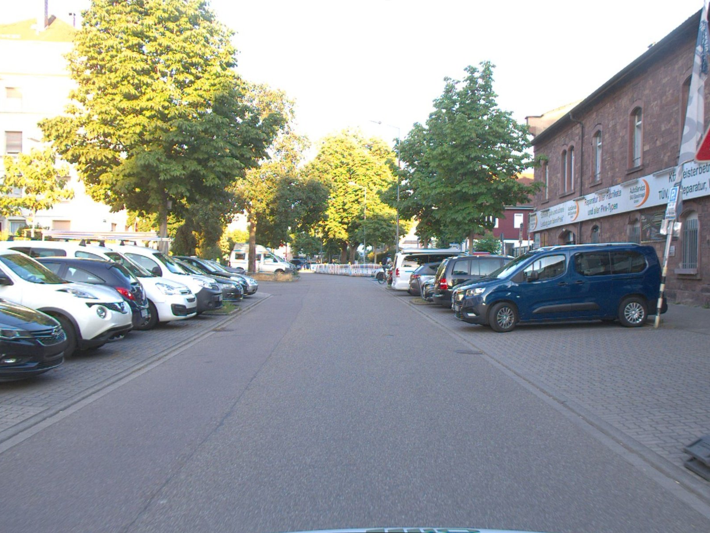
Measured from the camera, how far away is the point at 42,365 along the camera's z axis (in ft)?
28.2

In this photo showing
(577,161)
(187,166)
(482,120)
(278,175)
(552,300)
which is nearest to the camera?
(552,300)

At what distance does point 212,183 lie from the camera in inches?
806

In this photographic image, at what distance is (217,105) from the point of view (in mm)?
20729

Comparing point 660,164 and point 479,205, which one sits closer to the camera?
point 660,164

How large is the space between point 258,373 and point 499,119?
17764 millimetres

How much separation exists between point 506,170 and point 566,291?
10263 mm

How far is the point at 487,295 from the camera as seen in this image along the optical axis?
15.7m

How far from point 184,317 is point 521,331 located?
7434 millimetres

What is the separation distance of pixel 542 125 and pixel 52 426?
3720 centimetres

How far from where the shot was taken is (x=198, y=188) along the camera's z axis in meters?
22.3

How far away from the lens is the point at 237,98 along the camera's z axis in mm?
20968

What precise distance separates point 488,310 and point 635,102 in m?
13.5

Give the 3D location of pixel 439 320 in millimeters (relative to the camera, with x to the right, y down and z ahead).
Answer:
(2298, 1405, 19421)

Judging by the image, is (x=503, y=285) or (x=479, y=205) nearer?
(x=503, y=285)

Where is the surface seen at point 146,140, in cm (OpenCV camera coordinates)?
(-617, -356, 2150)

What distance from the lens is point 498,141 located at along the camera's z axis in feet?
84.5

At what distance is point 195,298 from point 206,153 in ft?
16.9

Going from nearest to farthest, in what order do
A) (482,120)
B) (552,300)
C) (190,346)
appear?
(190,346) < (552,300) < (482,120)

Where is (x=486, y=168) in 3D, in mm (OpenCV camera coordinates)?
(4655, -3313, 25174)

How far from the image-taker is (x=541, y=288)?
15733 millimetres

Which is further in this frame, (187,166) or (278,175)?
(278,175)

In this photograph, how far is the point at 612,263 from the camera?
1578cm
